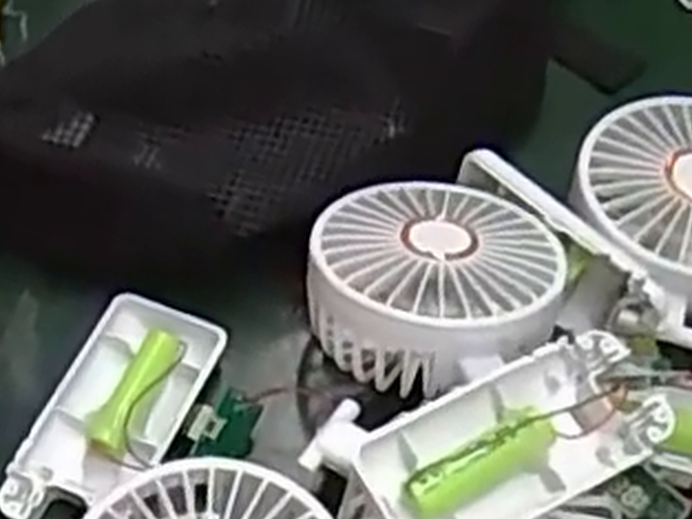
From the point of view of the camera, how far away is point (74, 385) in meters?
0.436

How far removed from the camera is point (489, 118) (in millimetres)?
490

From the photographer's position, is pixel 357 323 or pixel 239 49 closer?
pixel 357 323

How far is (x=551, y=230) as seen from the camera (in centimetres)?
44.8

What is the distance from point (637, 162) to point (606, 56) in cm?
9.8

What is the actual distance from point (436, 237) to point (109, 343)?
0.123 m

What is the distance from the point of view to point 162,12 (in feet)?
1.605

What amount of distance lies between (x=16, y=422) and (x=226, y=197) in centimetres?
10.8

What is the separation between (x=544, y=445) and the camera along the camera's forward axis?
381 millimetres

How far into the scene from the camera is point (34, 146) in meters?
0.457

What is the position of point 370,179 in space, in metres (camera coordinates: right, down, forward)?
(0.009, -0.029, 0.459)

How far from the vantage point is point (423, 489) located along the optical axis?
1.198 feet

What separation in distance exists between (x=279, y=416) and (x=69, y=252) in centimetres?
10.7

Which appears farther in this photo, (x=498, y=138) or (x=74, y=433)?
(x=498, y=138)

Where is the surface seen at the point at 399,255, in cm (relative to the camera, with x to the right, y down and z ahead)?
(1.8, -0.2, 43.4)

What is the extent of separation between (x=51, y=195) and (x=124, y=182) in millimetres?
33

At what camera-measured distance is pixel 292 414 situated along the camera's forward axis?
1.473 ft

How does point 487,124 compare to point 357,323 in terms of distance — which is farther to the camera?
point 487,124

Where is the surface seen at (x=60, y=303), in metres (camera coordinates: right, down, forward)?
(-0.108, 0.017, 0.470)

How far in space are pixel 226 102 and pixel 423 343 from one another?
121 millimetres

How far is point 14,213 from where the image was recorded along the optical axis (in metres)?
0.478
